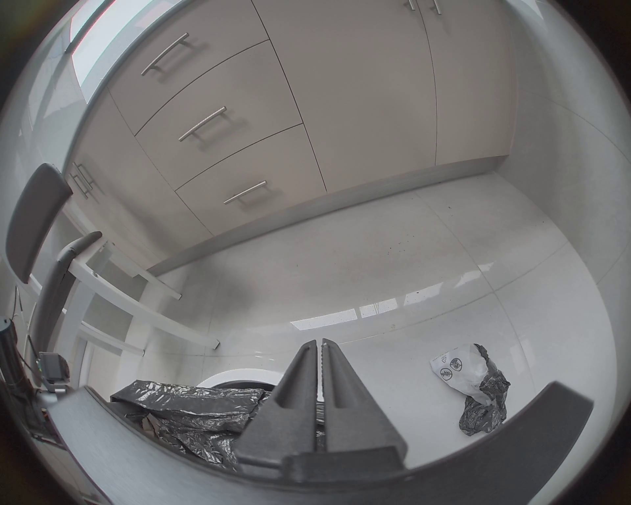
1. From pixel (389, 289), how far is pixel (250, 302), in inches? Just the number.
15.4
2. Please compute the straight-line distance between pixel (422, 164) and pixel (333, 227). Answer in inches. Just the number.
14.2
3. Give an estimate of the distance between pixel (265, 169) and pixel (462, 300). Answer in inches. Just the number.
23.3
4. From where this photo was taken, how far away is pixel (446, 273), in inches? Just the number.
13.7
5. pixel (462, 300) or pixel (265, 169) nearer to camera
pixel (462, 300)
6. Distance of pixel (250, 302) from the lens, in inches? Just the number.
19.1
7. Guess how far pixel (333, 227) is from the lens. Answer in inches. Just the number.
22.7
